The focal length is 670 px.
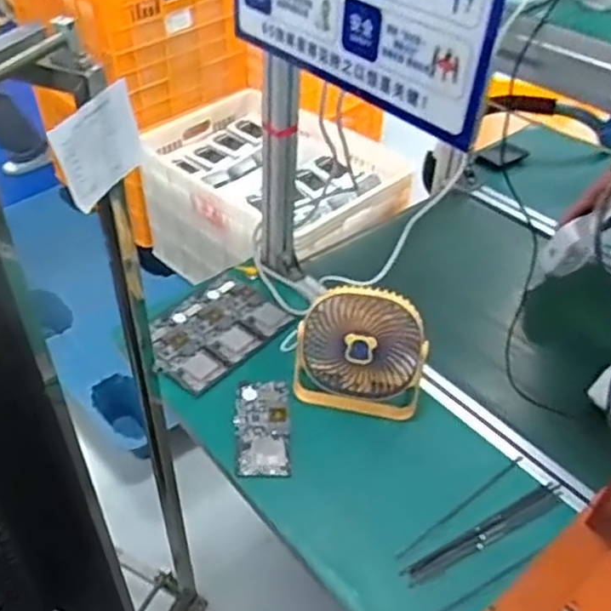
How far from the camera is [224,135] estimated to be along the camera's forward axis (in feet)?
7.252

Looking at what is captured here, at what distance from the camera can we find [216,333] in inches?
40.92

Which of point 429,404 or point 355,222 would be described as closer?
point 429,404

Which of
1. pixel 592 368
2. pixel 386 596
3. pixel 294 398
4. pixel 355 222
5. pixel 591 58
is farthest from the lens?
pixel 355 222

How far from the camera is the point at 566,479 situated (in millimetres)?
883

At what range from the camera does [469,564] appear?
788 mm

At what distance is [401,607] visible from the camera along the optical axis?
73.1 cm

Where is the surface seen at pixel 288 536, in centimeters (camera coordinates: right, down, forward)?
(-2.1, 27.2, 78.3)

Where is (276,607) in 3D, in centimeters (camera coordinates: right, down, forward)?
(-6.5, 63.7, 139.4)

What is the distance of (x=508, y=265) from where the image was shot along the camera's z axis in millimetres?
1335

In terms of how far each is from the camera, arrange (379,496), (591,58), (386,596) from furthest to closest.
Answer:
(379,496) → (386,596) → (591,58)

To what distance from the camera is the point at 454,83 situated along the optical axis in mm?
713

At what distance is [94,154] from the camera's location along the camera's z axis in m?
0.642

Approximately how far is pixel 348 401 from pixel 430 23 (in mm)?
485

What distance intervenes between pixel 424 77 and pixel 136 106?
1478 mm

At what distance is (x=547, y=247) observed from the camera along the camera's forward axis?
1.175 meters

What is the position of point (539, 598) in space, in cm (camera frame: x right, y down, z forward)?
(22.1, 28.4, 67.1)

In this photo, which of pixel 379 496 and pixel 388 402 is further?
pixel 388 402

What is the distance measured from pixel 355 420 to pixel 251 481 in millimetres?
176

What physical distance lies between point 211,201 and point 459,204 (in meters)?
0.704

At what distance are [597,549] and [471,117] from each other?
17.62 inches

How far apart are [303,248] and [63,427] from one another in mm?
1094

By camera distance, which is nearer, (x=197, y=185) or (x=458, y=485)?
(x=458, y=485)
